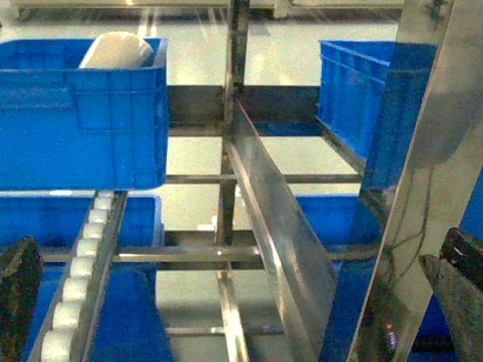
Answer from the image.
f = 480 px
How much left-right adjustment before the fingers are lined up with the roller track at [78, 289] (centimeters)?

12.3 cm to the left.

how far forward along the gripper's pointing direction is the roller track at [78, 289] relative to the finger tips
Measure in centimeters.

~24.1 cm.

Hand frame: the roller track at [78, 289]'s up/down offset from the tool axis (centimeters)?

27.3 cm down.

